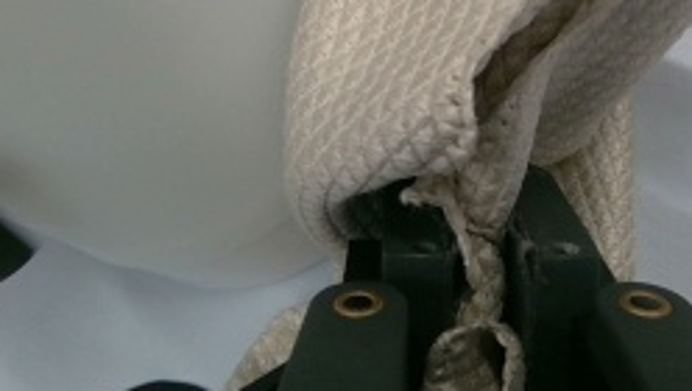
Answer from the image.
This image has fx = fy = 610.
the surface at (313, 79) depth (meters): 0.092
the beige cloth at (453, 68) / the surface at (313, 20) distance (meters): 0.028
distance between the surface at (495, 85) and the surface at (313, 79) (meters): 0.028
